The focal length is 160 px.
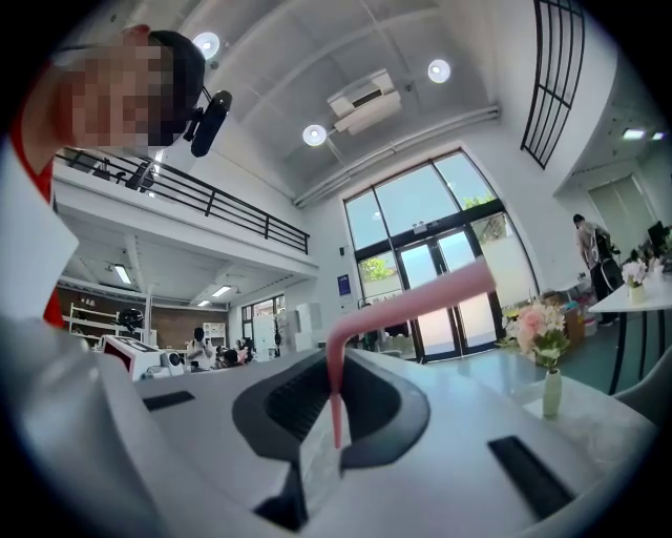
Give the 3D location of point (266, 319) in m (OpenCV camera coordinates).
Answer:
(-2.519, 1.772, 5.063)

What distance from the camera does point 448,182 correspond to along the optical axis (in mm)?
2970

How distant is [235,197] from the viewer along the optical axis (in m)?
2.875

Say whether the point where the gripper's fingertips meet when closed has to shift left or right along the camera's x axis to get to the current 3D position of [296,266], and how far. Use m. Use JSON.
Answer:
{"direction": "left", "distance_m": 0.959}

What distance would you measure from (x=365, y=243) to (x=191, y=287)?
535.3cm

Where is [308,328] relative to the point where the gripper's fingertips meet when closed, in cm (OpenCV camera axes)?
(-70.5, 132.7, 339.6)

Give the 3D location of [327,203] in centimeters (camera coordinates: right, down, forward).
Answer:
(-34.2, -189.3, 436.4)

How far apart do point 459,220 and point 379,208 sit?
1850 mm

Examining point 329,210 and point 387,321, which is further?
point 329,210

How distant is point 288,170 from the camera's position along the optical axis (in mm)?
4374

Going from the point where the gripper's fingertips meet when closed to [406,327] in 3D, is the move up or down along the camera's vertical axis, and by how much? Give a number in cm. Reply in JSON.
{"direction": "down", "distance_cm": 95.0}

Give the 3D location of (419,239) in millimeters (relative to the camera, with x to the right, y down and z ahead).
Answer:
(1682, -623, 3069)

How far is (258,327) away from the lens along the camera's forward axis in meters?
5.216

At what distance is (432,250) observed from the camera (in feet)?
9.635

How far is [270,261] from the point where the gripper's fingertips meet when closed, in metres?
3.208

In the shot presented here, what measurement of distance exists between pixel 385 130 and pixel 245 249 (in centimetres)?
469.4

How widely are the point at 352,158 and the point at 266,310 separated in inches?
219.88

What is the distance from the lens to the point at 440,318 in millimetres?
2643

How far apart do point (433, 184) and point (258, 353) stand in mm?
7040

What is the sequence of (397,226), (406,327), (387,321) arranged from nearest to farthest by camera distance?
(387,321), (406,327), (397,226)

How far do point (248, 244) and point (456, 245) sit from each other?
13.093 feet

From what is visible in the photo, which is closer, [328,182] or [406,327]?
[406,327]

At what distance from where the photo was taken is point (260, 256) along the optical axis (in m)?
2.838

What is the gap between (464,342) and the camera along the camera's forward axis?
231.7 cm

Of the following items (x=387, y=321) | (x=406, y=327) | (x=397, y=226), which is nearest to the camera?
(x=387, y=321)

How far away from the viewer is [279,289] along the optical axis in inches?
182.44

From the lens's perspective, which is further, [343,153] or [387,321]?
[343,153]
